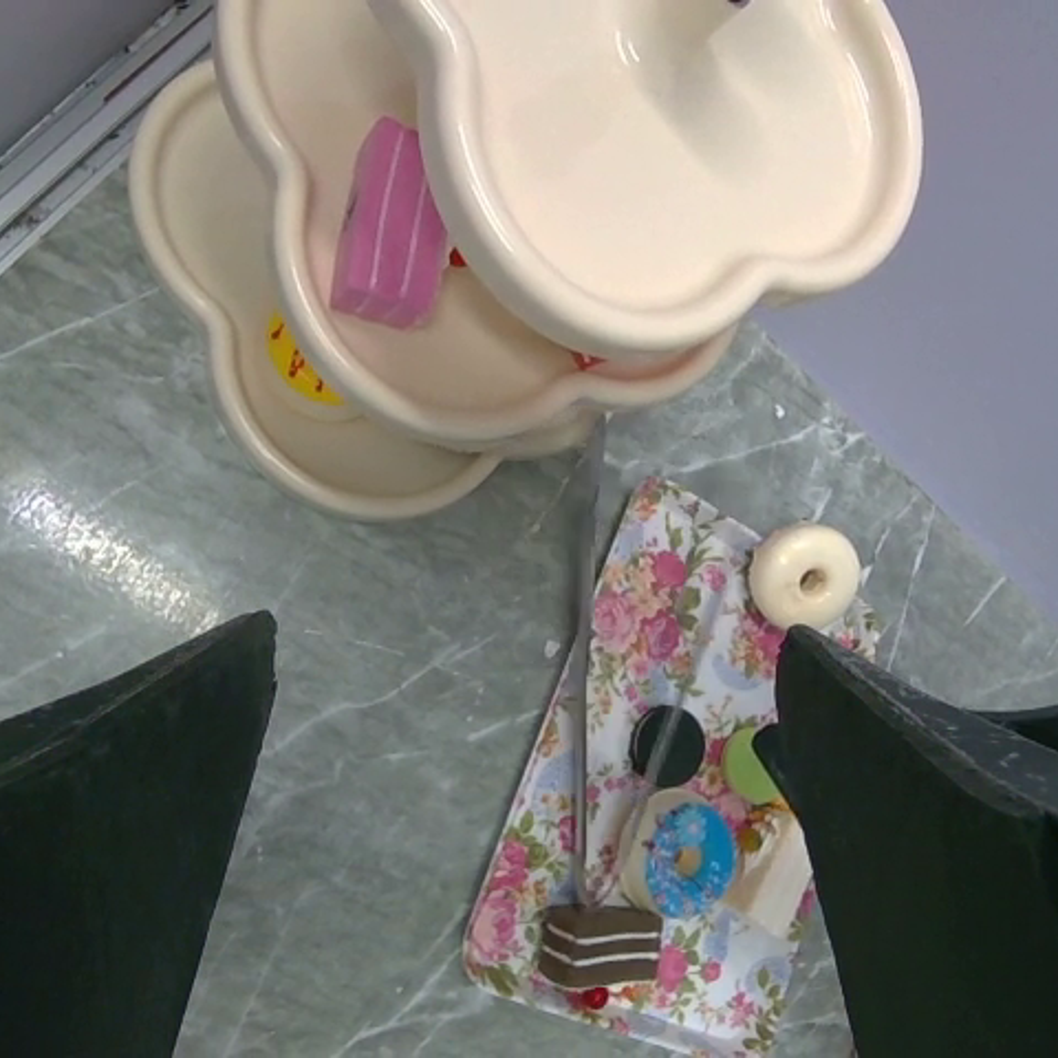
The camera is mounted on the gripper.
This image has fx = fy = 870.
Between the pink cake seen at x=391, y=258 and the doughnut seen at x=803, y=578, what's closest to the camera?
the pink cake
What's the grasp width for the chocolate slice seen at x=591, y=946?
37 mm
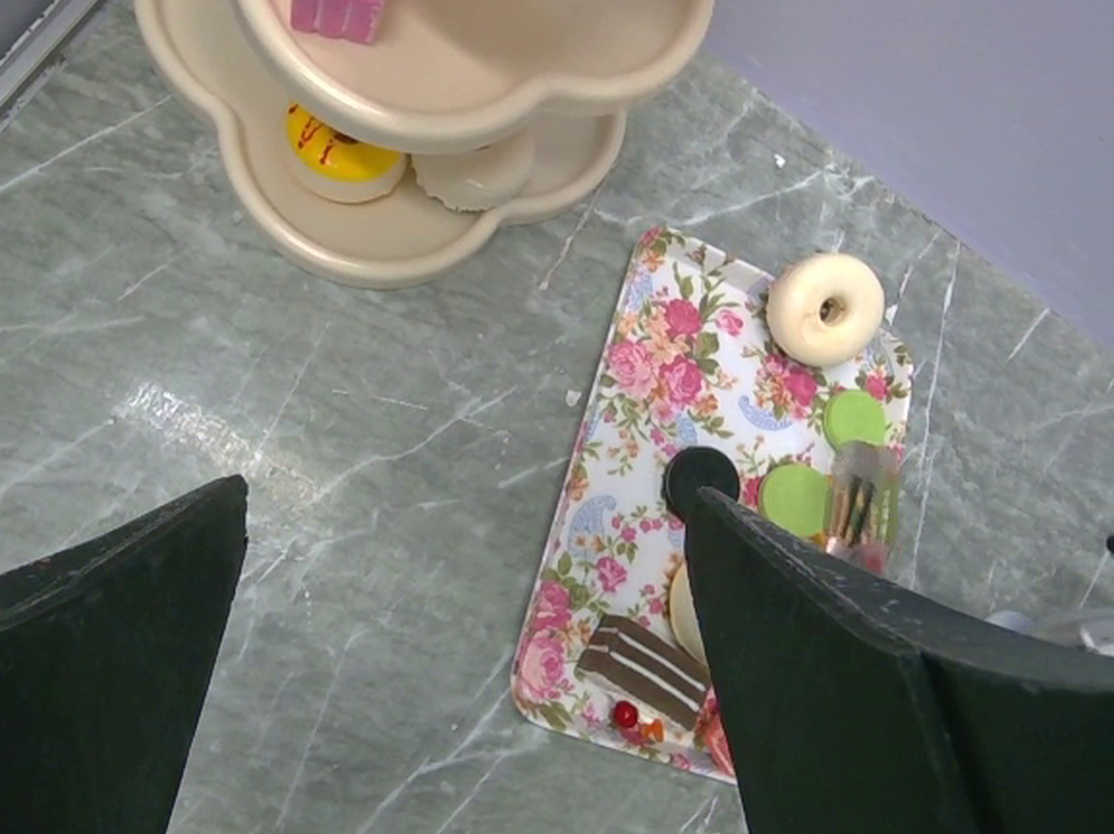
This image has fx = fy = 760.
Between the floral tray seen at x=692, y=367 and the chocolate slice seen at x=653, y=670, what's closest to the camera?
the chocolate slice
What's the grasp width for the doughnut seen at x=825, y=304?
70 mm
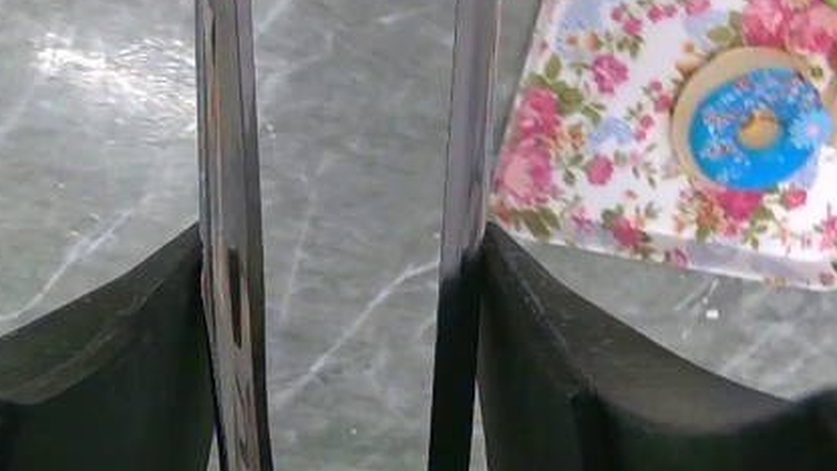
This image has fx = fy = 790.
What's the grasp width for the blue-iced doughnut seen at x=779, y=93?
62 mm
